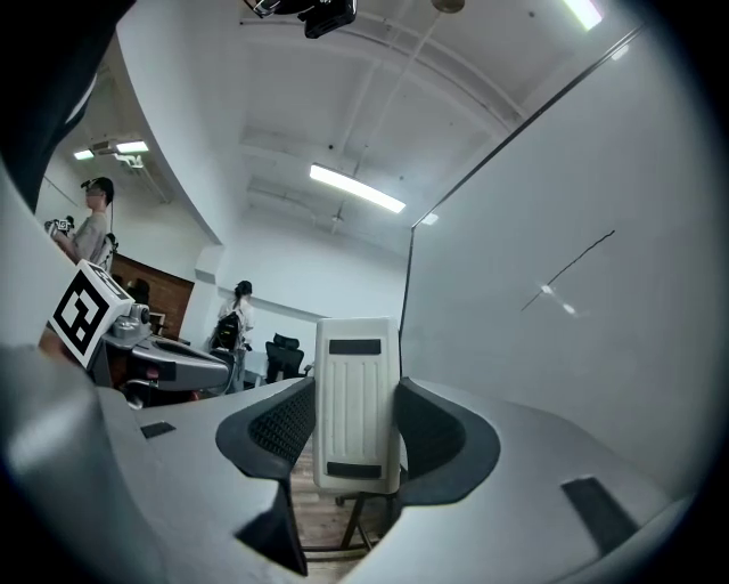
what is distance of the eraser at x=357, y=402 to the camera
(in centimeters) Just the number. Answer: 9
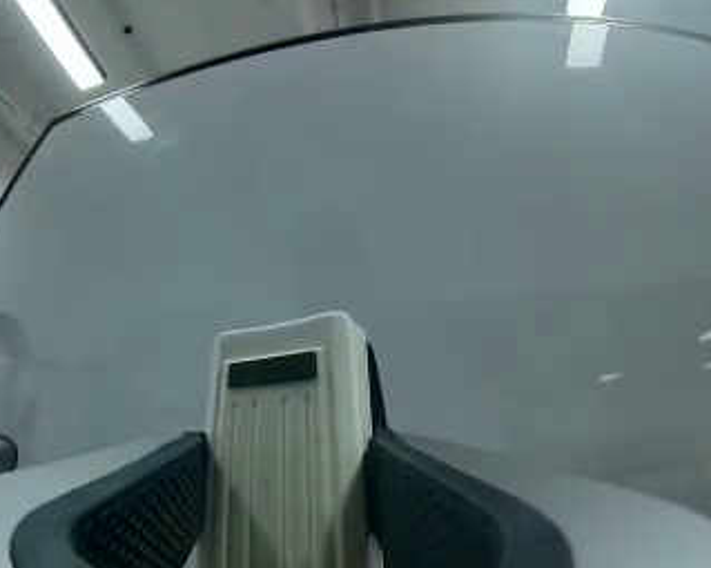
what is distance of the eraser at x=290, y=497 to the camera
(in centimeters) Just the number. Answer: 9
